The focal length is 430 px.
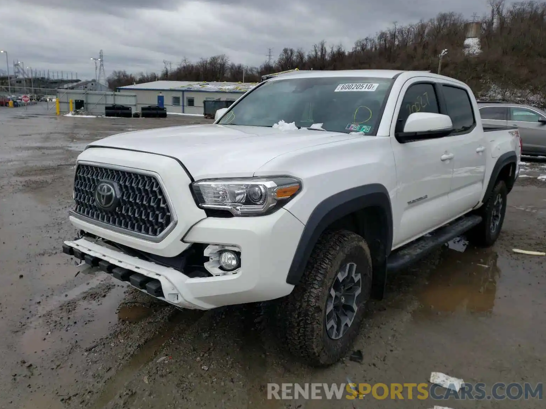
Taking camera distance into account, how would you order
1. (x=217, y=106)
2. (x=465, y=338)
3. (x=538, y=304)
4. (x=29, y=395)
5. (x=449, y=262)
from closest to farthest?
(x=29, y=395) → (x=465, y=338) → (x=538, y=304) → (x=449, y=262) → (x=217, y=106)

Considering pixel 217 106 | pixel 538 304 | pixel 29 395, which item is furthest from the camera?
pixel 217 106

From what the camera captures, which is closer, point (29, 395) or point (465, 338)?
point (29, 395)

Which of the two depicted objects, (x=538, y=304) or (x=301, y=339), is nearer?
(x=301, y=339)

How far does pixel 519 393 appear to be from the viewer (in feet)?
8.73

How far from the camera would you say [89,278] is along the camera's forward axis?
418cm

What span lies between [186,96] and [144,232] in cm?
5351

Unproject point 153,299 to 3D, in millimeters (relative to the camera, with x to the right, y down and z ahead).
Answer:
(-1041, 835, 3778)

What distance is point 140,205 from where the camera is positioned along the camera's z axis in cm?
250

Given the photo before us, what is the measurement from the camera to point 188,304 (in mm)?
2380

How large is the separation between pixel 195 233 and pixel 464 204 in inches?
126

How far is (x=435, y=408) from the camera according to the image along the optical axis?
2.51 meters

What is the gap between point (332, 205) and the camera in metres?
2.52

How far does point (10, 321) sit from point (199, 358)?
5.28 feet

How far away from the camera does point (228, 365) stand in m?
2.82

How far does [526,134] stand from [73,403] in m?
14.2

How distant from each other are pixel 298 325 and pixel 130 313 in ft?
5.37

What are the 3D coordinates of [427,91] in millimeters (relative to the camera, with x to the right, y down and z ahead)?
(1427, -1048, 3974)

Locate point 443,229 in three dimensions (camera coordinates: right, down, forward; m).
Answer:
(1.71, 0.25, 4.34)

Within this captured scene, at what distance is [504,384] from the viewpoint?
2742 millimetres

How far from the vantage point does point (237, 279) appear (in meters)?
2.27

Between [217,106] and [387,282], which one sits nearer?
[387,282]

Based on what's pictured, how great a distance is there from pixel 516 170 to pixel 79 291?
17.5 ft
